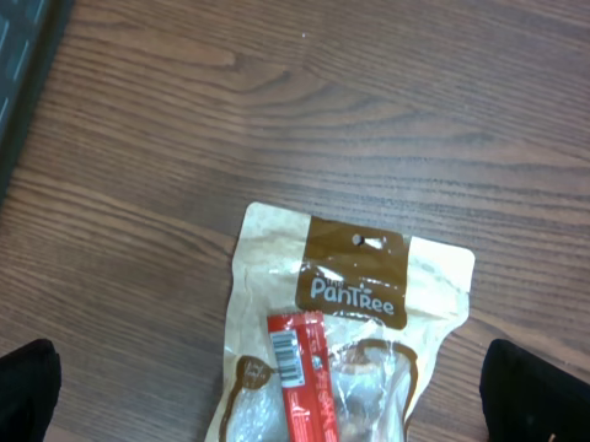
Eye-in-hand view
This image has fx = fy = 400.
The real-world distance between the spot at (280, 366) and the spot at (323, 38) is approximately 22 cm.
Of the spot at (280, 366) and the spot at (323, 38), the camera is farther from the spot at (323, 38).
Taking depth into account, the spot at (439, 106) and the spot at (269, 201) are 14 cm apart.
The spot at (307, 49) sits 28 cm from the camera.
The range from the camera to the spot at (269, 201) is 27 cm.
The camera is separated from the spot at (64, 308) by 26 cm.
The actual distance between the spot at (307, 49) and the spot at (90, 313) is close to 24 cm.
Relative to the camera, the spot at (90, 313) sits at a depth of 26 cm.
